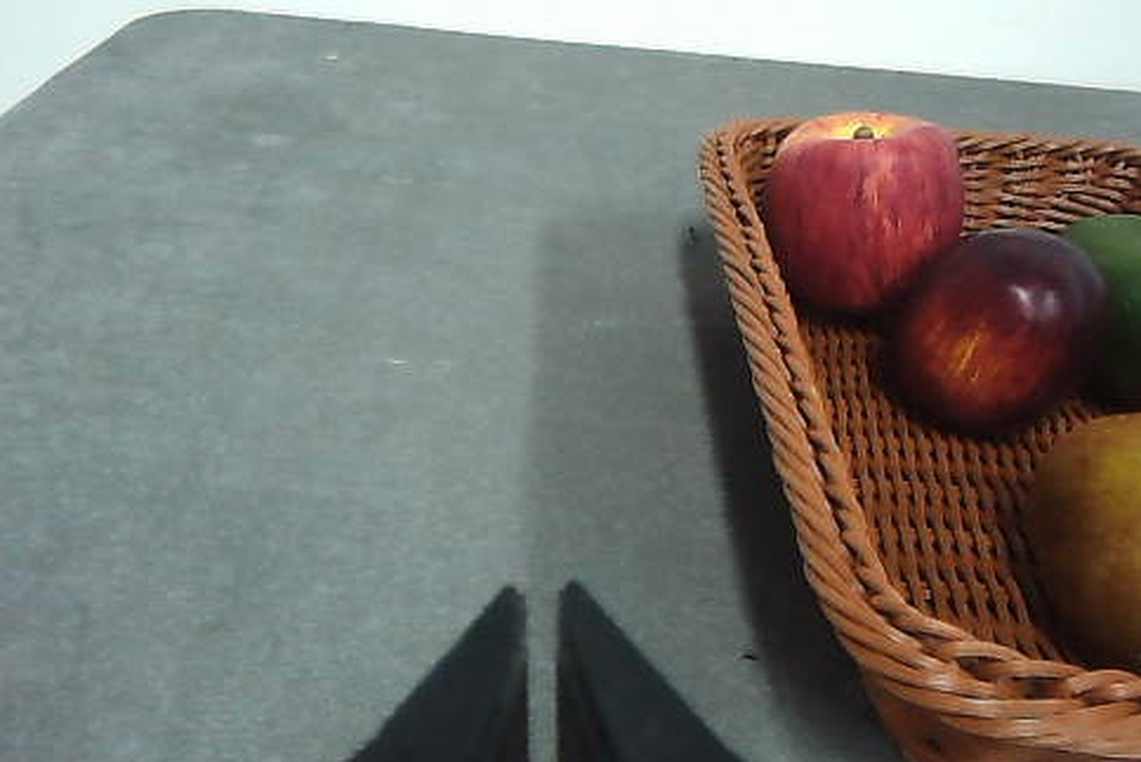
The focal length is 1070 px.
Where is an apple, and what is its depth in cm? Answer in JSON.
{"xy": [861, 206], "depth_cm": 36.5}
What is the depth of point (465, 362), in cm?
37.7
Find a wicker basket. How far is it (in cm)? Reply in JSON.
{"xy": [880, 572], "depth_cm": 21.1}
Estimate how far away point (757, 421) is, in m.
0.360
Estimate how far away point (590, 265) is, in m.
0.447
